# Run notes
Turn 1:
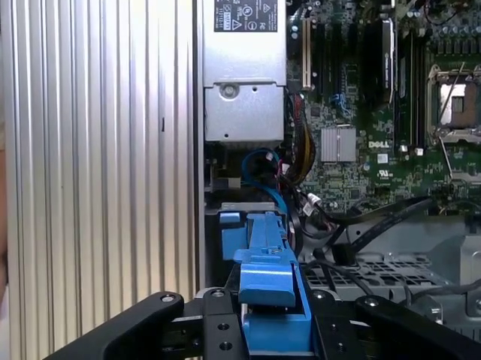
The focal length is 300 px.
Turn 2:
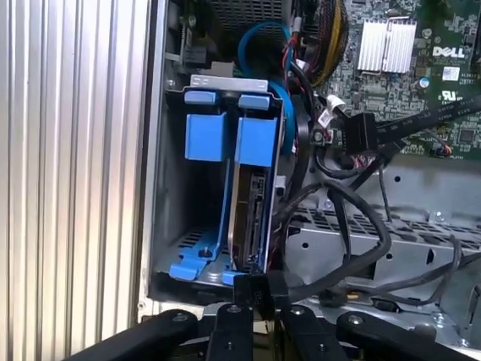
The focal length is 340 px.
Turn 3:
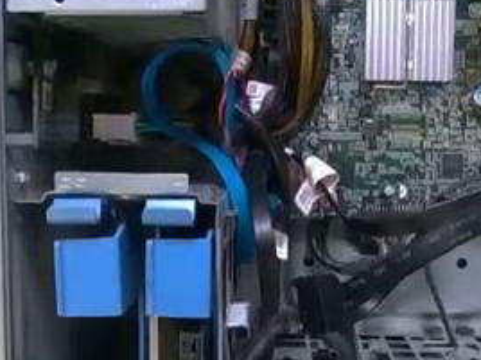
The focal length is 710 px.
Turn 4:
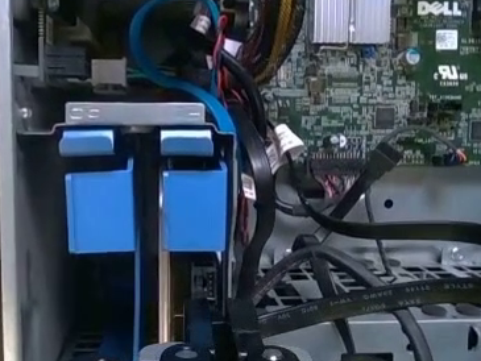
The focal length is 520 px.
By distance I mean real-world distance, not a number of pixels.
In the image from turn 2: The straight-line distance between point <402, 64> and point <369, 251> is 168 millimeters.
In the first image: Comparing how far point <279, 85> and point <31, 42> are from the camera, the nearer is point <279, 85>.
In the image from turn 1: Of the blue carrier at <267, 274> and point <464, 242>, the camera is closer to the blue carrier at <267, 274>.
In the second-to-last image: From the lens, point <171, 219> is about 225 millimeters away.
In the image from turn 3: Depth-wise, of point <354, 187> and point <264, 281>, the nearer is point <264, 281>.
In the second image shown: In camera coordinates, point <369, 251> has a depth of 242 millimeters.
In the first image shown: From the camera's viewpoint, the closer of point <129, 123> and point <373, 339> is point <373, 339>.
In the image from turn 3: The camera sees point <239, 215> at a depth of 270 millimeters.
